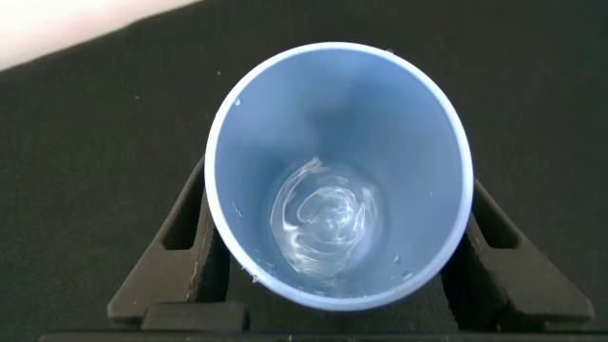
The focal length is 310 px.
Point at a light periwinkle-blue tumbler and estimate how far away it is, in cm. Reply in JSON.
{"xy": [337, 123], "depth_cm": 11.4}
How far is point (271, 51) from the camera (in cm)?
23.8
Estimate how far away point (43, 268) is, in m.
0.190
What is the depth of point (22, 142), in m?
0.219
